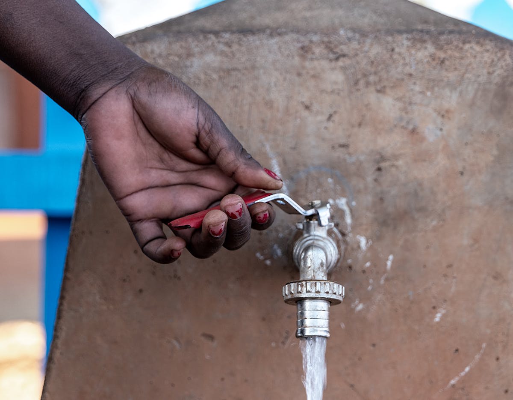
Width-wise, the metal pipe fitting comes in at 38 mm.
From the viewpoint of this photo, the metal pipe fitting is 633 mm away.
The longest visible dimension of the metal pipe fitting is 90 mm.
